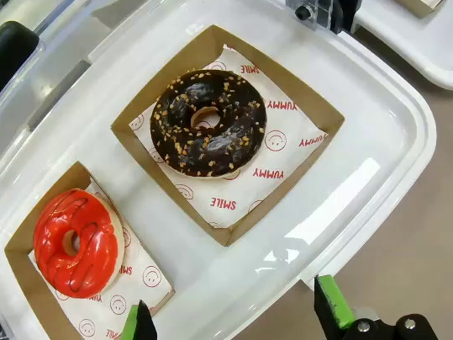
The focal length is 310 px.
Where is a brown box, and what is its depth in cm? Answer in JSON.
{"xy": [205, 48], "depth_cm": 25.2}
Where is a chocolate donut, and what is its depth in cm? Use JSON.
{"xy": [213, 151], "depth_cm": 22.2}
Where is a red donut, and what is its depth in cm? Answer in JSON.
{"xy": [80, 273], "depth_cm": 23.7}
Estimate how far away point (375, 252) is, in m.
0.220
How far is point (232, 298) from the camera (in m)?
0.236
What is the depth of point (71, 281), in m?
0.238
